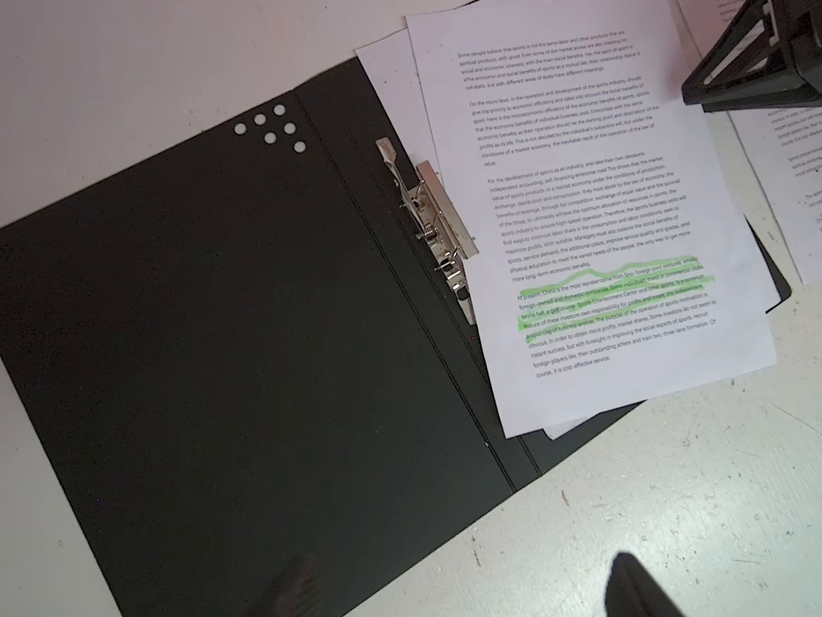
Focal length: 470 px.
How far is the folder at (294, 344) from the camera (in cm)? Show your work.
Real size ~ 30.8 cm
Edges: (192, 138), (407, 570)
Apparent size = sqrt((407 - 192)**2 + (570 - 138)**2) = 483 px
Depth = focal length * real size / apparent size = 470 * 30.8 / 483 = 30.0 cm
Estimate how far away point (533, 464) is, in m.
0.318
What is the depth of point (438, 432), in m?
0.315
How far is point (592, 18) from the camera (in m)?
0.380
